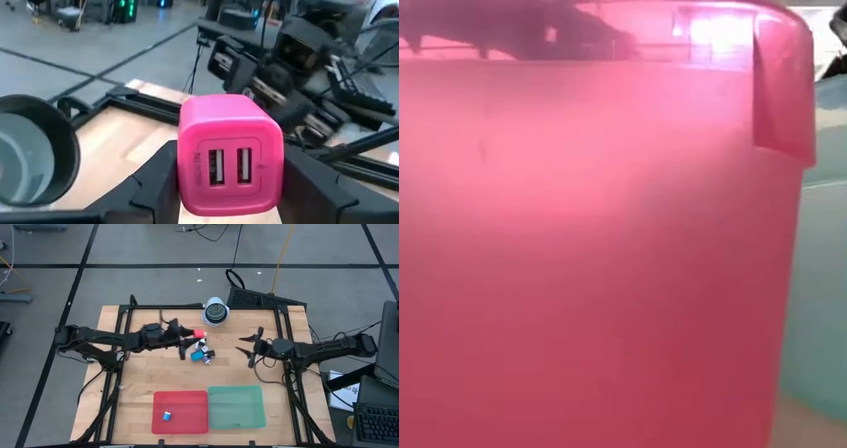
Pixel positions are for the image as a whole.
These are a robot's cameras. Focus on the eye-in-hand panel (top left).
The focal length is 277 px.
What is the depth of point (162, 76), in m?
2.969
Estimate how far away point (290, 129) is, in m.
0.315
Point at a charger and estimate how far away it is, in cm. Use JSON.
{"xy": [227, 164], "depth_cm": 8.5}
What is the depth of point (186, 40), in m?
4.360
